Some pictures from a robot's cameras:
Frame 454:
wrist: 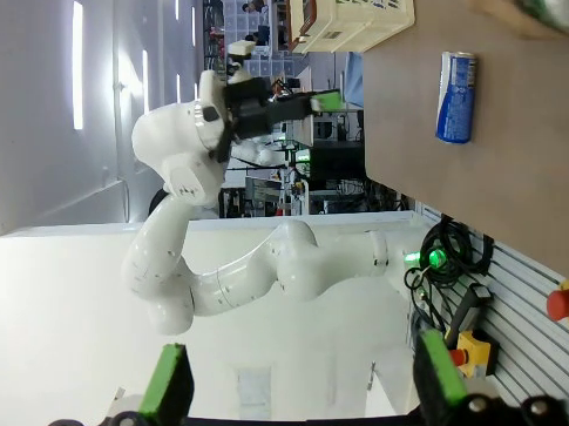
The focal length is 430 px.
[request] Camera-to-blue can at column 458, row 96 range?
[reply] 1.8 feet
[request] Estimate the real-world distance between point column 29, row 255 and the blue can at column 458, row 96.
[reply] 6.6 feet
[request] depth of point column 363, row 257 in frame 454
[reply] 3.3 feet
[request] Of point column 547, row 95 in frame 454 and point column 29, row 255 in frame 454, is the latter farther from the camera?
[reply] Yes
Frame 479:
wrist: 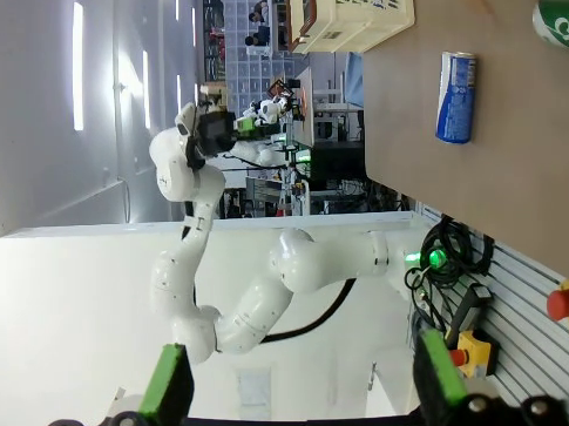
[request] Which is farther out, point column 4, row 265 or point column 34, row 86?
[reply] Point column 34, row 86
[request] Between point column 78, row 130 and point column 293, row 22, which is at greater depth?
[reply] Point column 78, row 130
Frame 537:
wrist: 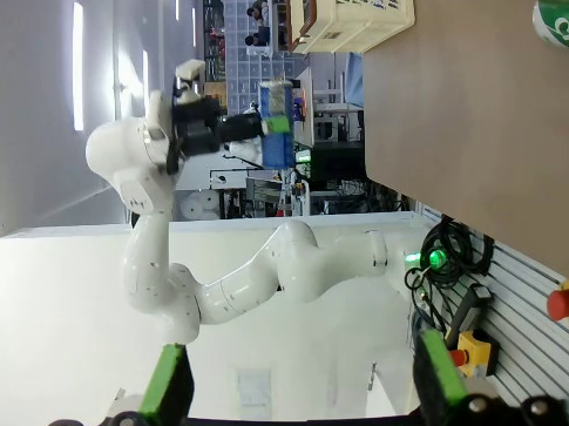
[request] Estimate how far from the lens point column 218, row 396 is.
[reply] 7.1 feet
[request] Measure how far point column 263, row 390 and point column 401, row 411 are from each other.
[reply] 4.5 feet
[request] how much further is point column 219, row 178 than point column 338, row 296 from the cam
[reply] 9.6 feet
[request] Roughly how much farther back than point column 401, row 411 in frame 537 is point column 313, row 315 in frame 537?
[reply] 3.7 feet
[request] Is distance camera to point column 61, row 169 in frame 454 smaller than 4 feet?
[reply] No
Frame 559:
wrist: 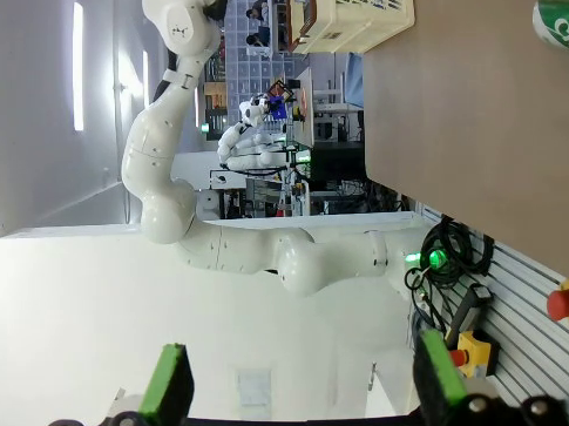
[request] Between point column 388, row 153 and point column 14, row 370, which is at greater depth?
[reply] Point column 14, row 370
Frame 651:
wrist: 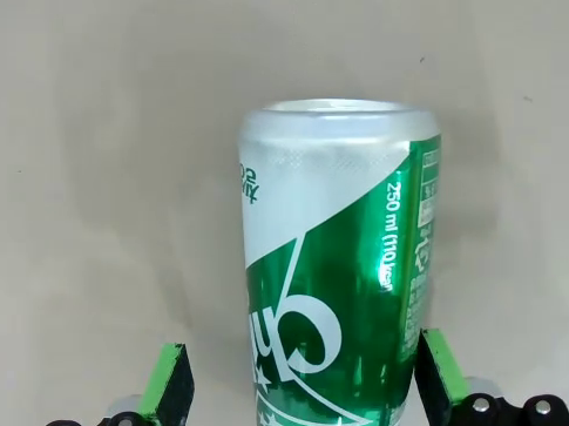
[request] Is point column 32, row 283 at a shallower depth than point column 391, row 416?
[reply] No
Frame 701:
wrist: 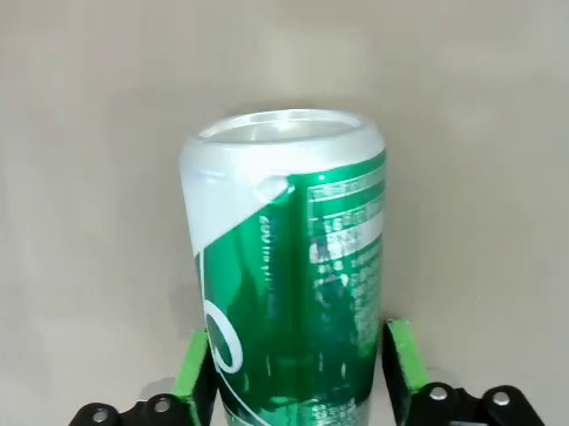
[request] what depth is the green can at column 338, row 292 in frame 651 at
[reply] 0.3 feet
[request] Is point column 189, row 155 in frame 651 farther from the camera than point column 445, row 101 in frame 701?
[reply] Yes
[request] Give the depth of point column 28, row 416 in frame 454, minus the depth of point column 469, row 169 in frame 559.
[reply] 4.6 feet
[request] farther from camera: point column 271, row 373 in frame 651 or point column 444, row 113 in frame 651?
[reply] Point column 444, row 113 in frame 651
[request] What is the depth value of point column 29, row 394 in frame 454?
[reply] 6.6 feet
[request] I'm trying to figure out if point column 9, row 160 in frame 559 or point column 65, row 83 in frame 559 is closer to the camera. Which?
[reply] Point column 9, row 160 in frame 559
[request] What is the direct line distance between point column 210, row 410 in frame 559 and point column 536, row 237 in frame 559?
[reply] 7.0 feet
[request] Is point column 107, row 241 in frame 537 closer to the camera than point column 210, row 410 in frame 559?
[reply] Yes
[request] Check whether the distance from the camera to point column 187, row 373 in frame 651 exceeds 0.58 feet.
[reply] No
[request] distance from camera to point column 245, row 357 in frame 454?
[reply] 7.0 feet
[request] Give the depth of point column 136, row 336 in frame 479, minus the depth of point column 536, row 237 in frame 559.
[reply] 5.0 feet
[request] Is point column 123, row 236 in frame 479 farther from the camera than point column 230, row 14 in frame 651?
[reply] Yes
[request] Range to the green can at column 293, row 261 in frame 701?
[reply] 0.3 feet
